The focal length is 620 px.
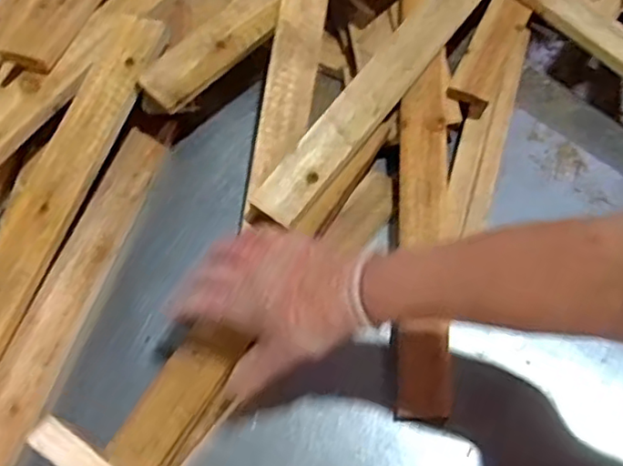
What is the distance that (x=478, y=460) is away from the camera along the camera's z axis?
1.846ft

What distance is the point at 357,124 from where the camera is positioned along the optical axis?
659 mm

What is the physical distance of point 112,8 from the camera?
749mm

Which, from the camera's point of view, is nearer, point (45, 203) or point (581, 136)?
point (45, 203)

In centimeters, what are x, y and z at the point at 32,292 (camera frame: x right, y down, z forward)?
(-26.5, 5.8, 65.7)

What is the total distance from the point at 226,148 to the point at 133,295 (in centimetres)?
19.2

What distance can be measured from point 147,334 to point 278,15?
36.9 cm

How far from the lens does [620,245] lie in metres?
0.352

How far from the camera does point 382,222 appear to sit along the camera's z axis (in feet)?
2.212

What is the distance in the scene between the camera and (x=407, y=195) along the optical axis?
25.45 inches

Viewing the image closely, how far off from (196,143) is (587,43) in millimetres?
475

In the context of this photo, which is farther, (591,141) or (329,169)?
(591,141)

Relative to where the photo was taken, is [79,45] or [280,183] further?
[79,45]

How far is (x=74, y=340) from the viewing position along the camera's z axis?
640 mm

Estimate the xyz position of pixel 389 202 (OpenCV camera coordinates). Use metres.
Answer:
(0.087, -0.034, 0.681)

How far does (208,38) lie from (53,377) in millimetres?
371

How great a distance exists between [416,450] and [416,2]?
0.508 meters

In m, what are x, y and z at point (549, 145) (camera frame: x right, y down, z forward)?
(0.287, -0.106, 0.720)

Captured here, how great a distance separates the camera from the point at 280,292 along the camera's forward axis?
50.4cm

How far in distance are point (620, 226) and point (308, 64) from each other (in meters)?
0.422

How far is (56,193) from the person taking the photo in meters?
0.663
